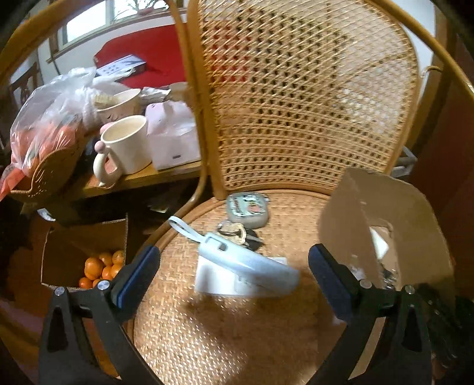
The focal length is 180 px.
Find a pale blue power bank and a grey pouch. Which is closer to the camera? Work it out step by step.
Pale blue power bank: at (246, 261), depth ≈ 17.8 cm
Grey pouch: at (247, 207), depth ≈ 24.5 cm
Depths: 17.8 < 24.5
Answer: pale blue power bank
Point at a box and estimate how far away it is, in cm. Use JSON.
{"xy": [370, 207], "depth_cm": 22.8}
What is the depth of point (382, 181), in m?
0.19
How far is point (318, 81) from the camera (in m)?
0.19
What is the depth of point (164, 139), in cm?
28.2
